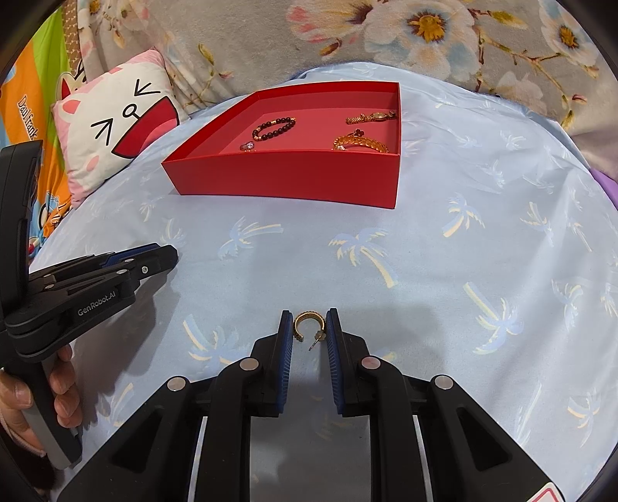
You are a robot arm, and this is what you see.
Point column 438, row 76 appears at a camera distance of 0.307 meters.
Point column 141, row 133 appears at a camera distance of 0.392 meters.
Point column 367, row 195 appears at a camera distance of 0.176 meters.
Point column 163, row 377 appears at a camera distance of 0.115 meters.
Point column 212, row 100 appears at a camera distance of 0.493 meters.
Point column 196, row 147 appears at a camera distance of 0.255 meters.
